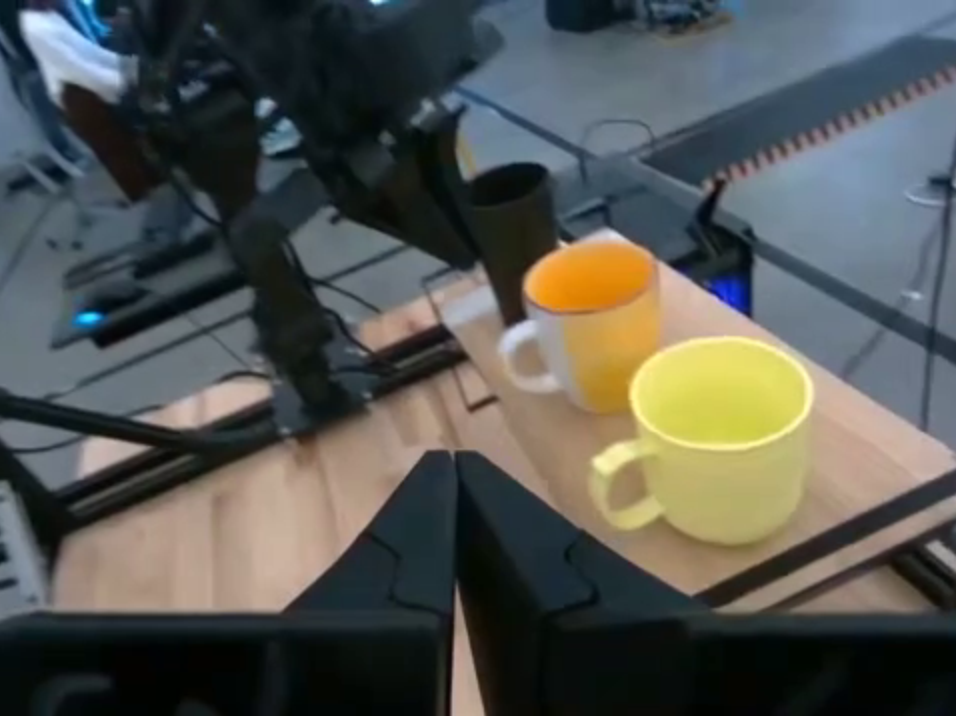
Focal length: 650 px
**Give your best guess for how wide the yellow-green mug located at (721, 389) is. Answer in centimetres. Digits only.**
8.3

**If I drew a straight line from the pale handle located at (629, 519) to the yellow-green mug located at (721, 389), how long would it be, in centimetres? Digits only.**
9.3

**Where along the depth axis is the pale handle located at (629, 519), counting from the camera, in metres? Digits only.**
0.386

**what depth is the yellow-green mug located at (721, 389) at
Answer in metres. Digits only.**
0.373

